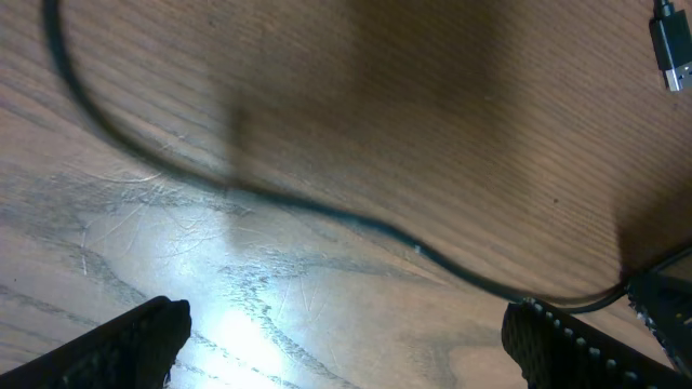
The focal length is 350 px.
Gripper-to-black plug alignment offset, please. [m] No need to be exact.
Right: 0.17m, up: 0.07m.
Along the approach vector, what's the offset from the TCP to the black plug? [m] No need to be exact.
0.13m.
